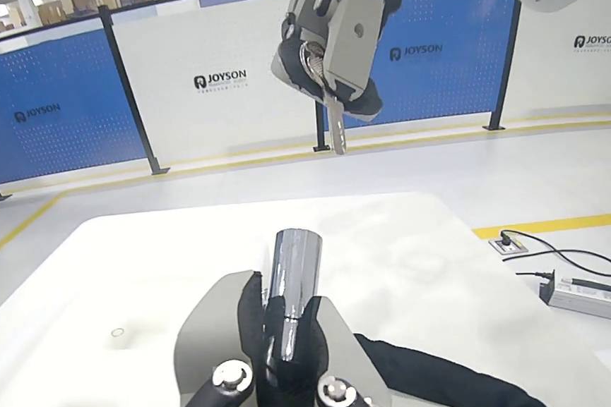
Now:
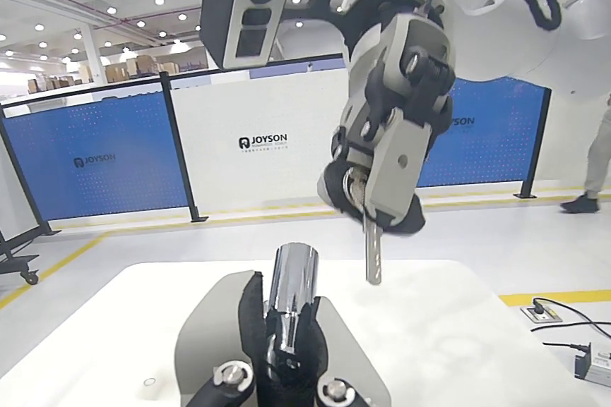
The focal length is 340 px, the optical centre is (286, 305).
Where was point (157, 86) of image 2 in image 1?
[97, 22]
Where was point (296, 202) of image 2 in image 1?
[262, 146]
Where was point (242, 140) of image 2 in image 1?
[198, 79]
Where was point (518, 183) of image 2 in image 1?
[486, 115]
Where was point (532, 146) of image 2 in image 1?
[501, 74]
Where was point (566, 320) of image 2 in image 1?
[531, 250]
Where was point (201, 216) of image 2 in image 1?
[162, 167]
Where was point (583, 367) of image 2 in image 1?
[547, 293]
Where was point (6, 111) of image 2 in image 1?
out of view
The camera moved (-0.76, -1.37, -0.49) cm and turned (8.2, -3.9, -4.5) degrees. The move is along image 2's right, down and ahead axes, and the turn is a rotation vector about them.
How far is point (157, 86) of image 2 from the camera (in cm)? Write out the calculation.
Same point in image 1: (97, 22)
Lens distortion: too large to triangulate
Depth: about 266.3 cm
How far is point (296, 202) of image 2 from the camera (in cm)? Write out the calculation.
Same point in image 1: (262, 146)
Lens distortion: small
Without the rotation = (262, 146) rotated by (-8.2, 3.9, 4.5) degrees = (296, 202)
Parallax in x = 296 - 296 = 0 px, too small to triangulate
Depth: about 315.8 cm
